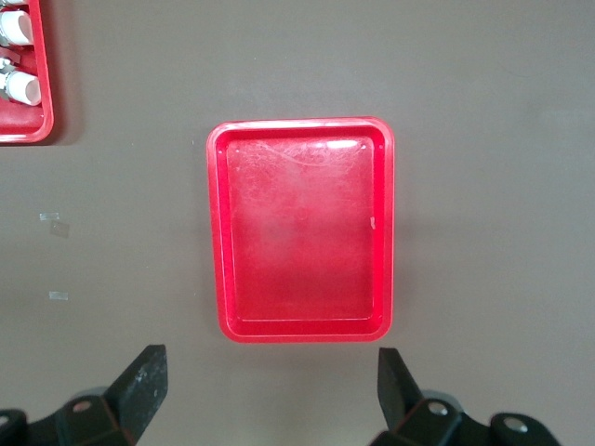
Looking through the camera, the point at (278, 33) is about 20 inches away.
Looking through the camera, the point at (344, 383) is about 23 inches away.
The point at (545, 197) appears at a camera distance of 21 inches.
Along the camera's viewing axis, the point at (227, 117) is 21 inches out.
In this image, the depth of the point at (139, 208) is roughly 22 inches.
